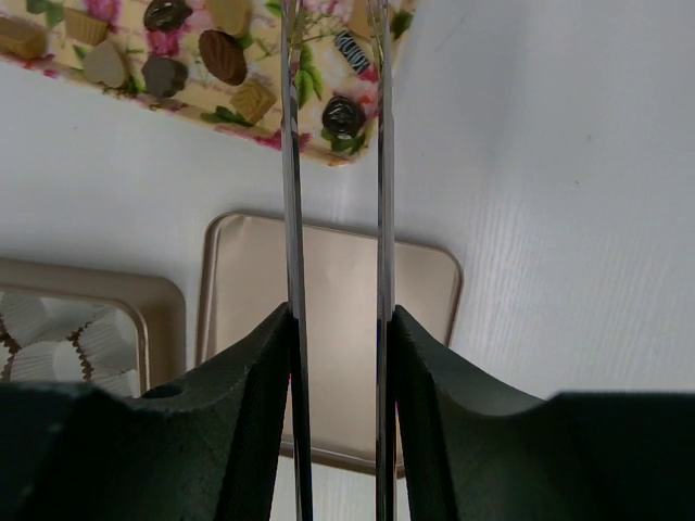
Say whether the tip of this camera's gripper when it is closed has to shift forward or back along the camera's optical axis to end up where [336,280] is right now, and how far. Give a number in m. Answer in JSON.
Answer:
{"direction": "forward", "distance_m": 0.158}

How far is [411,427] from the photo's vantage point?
3.79 inches

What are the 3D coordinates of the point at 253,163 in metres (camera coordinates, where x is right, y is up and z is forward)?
(-0.067, 0.067, 0.297)

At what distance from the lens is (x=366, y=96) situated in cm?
27.5

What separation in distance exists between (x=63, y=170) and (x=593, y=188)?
37.4cm

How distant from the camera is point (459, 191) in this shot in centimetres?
28.5

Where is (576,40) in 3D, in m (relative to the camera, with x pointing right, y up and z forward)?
(0.139, 0.134, 0.258)

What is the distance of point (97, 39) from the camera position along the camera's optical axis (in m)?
0.28

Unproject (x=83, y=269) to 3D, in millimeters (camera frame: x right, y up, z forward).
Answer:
(-204, -7, 323)

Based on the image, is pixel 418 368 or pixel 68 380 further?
pixel 68 380

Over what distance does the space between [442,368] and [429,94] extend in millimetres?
227

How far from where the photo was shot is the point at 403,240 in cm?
29.7

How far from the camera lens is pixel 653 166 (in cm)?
26.8

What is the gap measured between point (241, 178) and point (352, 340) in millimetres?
142

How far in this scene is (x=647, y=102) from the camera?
261 millimetres

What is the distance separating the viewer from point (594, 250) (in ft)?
0.93

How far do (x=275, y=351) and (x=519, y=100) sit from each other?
9.49 inches

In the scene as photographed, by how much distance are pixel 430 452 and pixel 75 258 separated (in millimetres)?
343

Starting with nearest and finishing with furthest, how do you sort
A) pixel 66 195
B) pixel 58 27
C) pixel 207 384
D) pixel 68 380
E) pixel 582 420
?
pixel 582 420 < pixel 207 384 < pixel 58 27 < pixel 66 195 < pixel 68 380

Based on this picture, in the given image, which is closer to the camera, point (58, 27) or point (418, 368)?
point (418, 368)

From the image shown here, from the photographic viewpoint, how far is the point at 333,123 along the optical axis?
10.61 inches

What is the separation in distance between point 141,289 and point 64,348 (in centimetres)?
10.6

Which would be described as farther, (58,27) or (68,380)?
(68,380)

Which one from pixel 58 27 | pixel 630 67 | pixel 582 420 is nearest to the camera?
pixel 582 420

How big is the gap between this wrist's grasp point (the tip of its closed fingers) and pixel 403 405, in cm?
4.8

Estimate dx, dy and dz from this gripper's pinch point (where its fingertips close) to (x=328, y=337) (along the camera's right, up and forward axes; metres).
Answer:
(-0.013, -0.040, 0.169)

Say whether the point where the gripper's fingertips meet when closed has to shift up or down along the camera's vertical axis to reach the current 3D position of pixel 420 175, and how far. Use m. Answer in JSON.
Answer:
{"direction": "up", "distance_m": 0.075}
